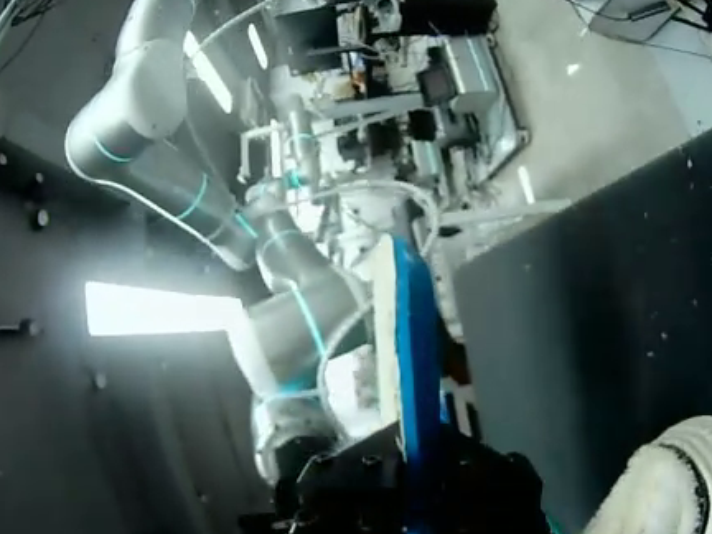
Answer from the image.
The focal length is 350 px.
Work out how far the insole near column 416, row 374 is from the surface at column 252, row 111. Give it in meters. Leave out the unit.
6.2

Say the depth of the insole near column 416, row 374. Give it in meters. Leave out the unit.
0.1

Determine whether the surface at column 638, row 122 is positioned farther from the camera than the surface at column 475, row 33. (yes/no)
no

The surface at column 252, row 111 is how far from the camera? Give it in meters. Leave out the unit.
5.3

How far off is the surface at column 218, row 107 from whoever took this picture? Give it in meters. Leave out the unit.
4.6

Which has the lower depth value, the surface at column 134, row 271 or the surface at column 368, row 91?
surface at column 368, row 91

